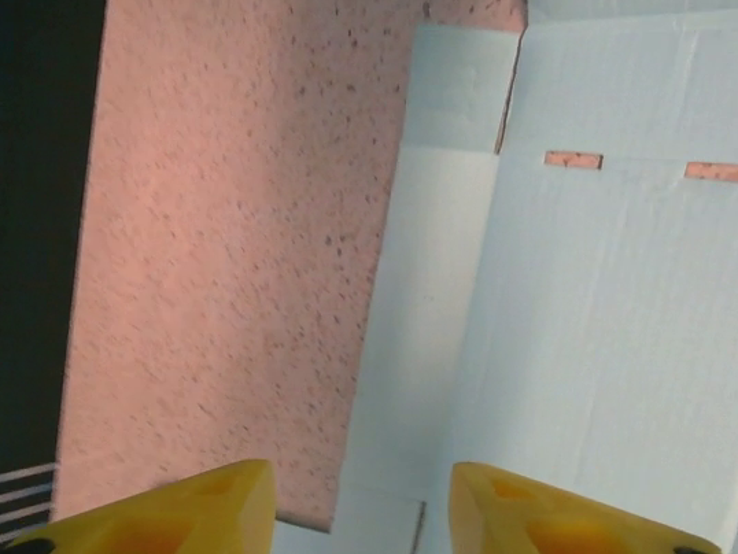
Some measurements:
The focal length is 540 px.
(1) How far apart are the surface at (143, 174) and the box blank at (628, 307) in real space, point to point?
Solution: 0.309 m
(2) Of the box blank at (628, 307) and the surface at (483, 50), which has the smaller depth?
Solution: the box blank at (628, 307)
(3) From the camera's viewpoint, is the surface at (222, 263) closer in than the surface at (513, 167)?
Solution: no
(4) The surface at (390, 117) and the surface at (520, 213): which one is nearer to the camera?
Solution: the surface at (520, 213)
